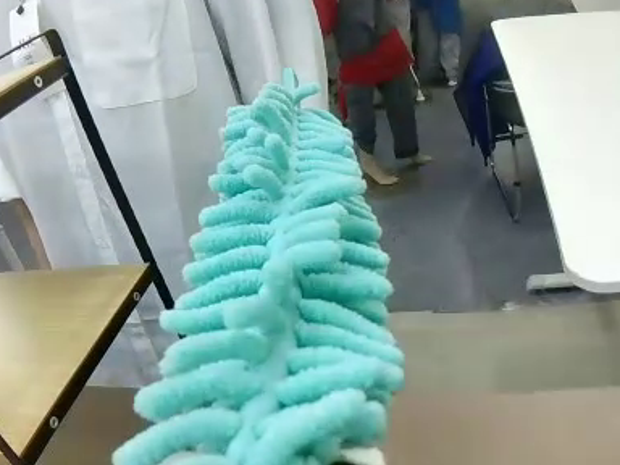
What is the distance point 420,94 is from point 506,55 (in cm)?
225.4

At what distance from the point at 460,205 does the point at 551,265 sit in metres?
0.525

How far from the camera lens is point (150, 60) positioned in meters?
0.554

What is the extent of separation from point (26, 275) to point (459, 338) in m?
1.398

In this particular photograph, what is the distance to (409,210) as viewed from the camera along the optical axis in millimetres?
2356

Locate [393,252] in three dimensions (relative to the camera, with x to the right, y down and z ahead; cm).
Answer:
(30.9, 7.4, 214.9)

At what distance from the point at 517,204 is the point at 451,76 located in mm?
1342

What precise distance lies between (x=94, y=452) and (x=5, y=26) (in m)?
0.484

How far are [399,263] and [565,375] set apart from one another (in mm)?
781

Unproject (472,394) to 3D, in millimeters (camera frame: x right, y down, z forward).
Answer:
(140, 136, 472)

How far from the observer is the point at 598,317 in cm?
158.4

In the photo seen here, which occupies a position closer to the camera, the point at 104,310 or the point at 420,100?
the point at 104,310

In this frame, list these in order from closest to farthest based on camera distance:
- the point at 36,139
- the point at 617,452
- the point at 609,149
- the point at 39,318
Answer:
the point at 617,452
the point at 39,318
the point at 36,139
the point at 609,149

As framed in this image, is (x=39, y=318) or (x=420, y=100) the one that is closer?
(x=39, y=318)

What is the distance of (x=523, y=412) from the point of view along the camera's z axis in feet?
1.450

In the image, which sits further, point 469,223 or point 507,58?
point 469,223

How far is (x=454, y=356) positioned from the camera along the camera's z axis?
1.621 meters

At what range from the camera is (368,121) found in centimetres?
244.0

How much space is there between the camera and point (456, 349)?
1634 mm

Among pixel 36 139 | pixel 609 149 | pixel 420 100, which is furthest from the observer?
pixel 420 100

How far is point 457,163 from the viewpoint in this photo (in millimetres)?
2584

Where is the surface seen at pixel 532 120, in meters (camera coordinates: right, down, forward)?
(0.361, -0.181, 0.887)

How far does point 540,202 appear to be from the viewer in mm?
2183
